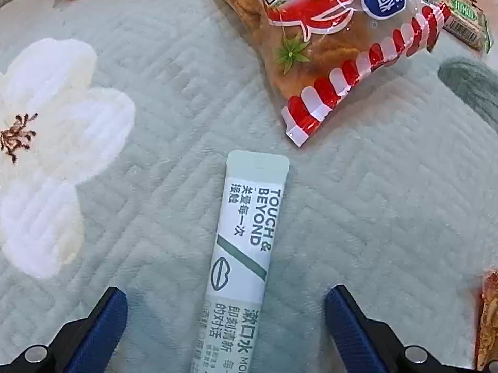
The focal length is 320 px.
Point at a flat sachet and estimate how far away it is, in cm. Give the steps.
Pixel: (232, 307)
Endpoints: (201, 316), (258, 327)
Size in pixels = sqrt((258 - 201)**2 + (327 - 316)**2) = 58 px
Physical size ~ 2.1 cm
Depth = focal length * physical size / size in pixels = 320 * 2.1 / 58 = 11.6 cm
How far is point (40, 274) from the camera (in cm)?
11.7
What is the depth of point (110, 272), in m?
0.118
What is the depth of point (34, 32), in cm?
15.4
